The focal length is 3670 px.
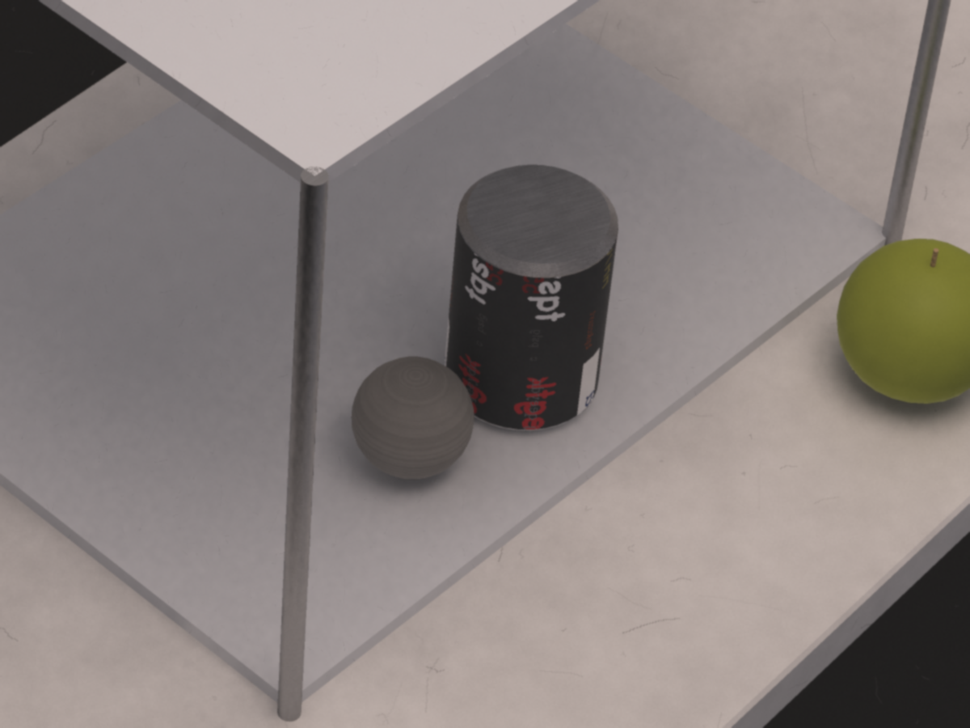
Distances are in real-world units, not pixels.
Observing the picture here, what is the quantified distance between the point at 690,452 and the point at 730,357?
61 mm

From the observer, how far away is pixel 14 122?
315.4 centimetres

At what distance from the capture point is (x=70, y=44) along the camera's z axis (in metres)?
3.229

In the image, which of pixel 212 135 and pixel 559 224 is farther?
pixel 212 135

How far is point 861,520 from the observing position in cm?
172.4

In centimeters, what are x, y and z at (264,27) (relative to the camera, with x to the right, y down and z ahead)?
(-8.7, -13.2, 144.9)

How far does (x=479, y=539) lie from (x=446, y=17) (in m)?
0.315

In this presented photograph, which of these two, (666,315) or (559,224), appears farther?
(666,315)

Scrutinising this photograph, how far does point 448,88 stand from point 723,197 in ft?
1.476

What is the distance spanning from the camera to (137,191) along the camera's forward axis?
1835 mm

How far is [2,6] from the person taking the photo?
3259 millimetres

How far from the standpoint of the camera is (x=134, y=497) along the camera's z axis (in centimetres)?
169.2

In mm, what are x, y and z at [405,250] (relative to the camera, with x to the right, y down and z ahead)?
(-39, -56, 1818)

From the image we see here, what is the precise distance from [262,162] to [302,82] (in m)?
0.430

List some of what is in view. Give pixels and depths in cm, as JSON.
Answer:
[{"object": "can", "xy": [530, 295], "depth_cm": 166.8}]

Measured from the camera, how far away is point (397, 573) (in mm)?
1670

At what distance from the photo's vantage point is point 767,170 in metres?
1.877

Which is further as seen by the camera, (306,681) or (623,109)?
(623,109)
